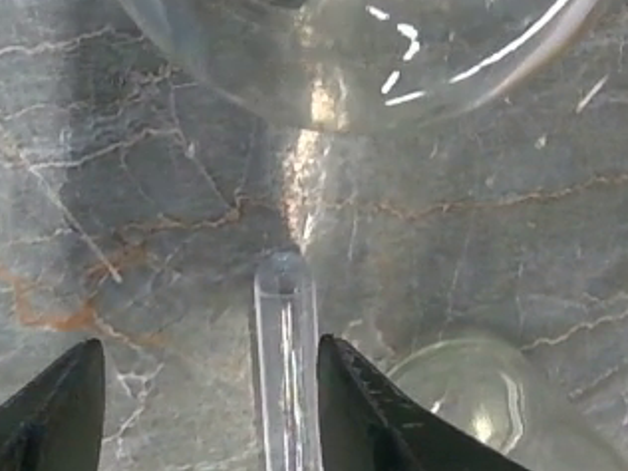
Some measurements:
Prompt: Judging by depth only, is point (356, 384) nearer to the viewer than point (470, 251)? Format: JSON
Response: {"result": true}

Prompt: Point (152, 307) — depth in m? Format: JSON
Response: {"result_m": 0.160}

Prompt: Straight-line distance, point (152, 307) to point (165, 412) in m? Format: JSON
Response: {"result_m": 0.026}

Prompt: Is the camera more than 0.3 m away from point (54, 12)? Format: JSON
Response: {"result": false}

